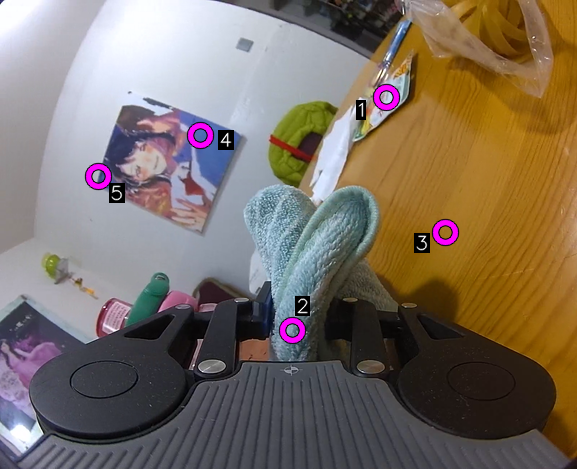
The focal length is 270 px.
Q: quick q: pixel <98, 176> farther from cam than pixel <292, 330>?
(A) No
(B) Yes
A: B
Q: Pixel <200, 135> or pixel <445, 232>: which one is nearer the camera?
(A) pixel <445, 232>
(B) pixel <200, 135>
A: A
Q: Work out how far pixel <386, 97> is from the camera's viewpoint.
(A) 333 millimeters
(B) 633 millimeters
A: A
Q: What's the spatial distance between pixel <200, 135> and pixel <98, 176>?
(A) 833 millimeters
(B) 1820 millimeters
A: A
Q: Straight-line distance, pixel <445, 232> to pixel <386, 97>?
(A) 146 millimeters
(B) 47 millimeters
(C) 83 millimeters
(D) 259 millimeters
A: D
